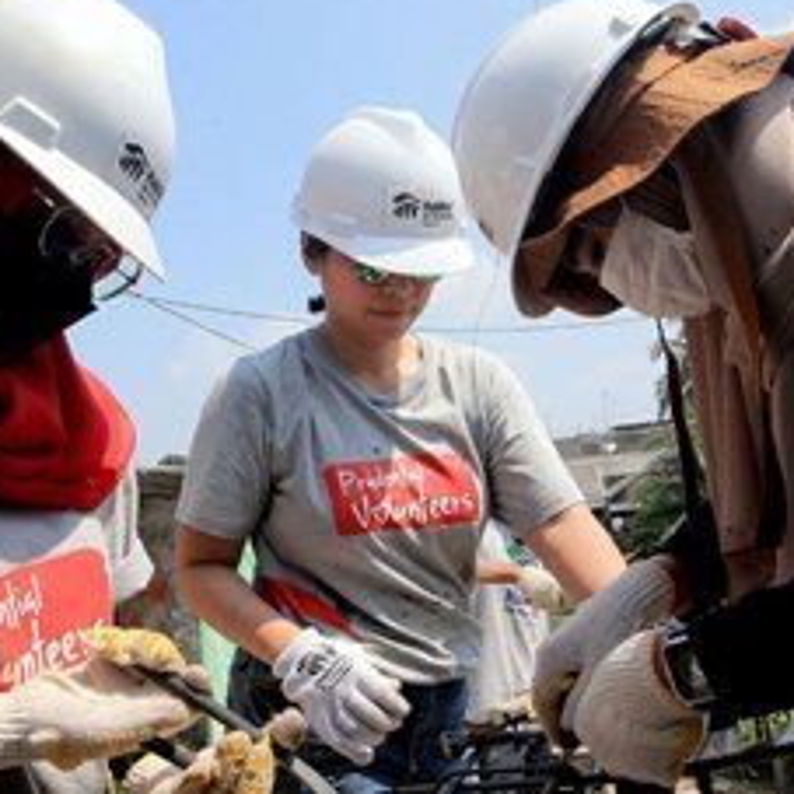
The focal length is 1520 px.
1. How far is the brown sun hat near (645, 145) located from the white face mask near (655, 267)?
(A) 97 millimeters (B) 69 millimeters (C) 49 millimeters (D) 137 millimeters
A
